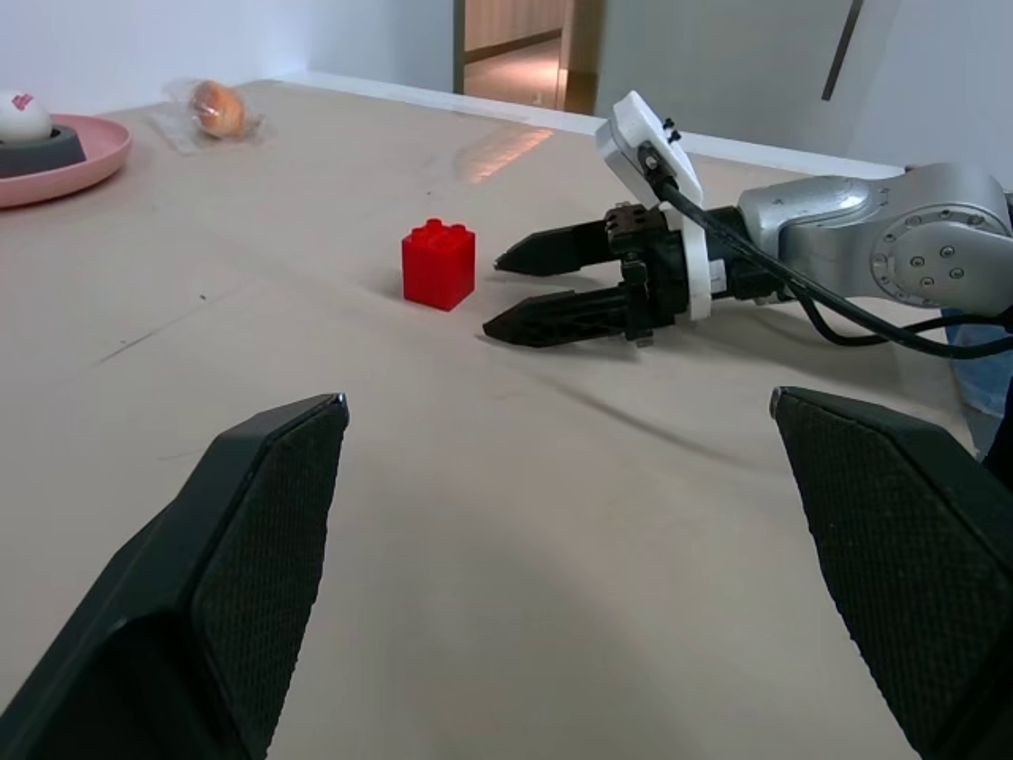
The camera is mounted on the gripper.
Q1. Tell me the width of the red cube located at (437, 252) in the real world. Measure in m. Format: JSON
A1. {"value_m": 0.039}

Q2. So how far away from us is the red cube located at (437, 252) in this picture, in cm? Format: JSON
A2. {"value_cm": 32.5}

